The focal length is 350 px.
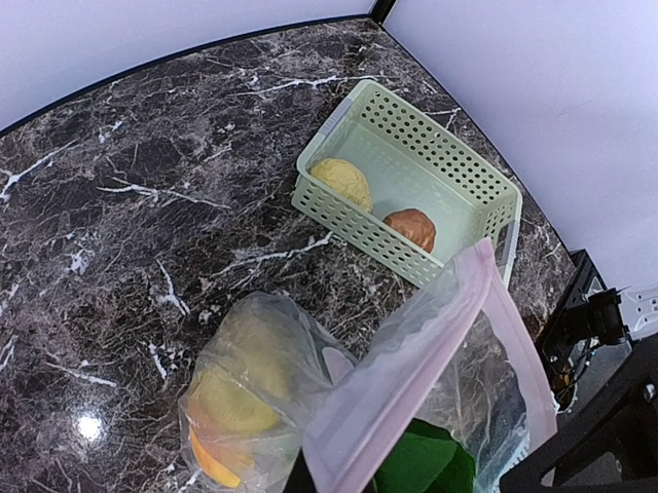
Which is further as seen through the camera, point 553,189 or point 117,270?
point 553,189

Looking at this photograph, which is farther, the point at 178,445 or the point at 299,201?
the point at 299,201

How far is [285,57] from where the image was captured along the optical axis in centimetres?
53.9

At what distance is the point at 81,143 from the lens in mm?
376

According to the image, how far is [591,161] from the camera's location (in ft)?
1.758

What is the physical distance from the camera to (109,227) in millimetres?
356

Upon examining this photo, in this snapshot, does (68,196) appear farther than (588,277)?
No

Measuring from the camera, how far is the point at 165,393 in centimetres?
31.6

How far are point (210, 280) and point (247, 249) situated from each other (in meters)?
0.057

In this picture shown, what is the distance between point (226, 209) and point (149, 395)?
0.230m

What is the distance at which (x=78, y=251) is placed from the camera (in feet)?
1.096

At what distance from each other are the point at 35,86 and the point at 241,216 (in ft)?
1.211

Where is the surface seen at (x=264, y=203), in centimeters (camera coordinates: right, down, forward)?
(-6.8, -5.4, 42.8)

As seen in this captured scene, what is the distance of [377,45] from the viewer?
25.06 inches

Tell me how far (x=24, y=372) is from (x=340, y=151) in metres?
0.494

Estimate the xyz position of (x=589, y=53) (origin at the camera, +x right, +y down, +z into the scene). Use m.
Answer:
(0.483, -0.348, 0.435)

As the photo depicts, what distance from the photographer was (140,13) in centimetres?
38.3
